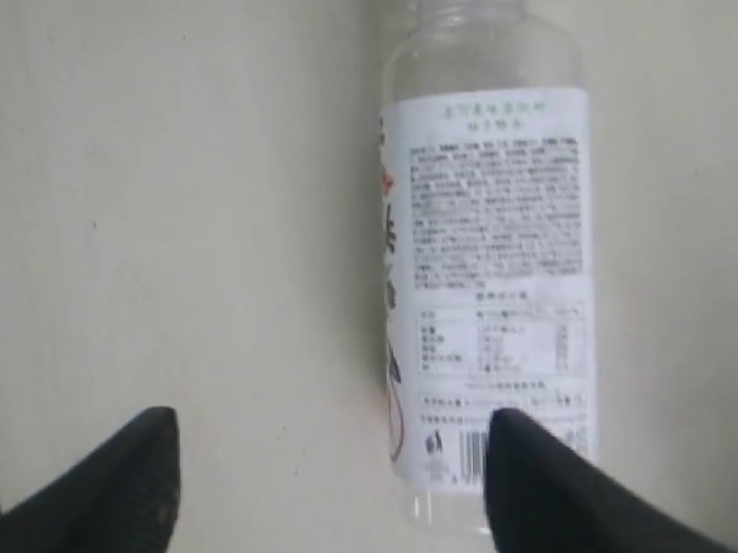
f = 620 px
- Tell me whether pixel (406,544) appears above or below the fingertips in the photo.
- below
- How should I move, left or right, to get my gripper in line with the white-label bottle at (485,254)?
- right
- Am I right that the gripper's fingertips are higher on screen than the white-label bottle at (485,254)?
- no
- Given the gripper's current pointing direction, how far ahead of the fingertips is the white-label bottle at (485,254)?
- 7.3 centimeters
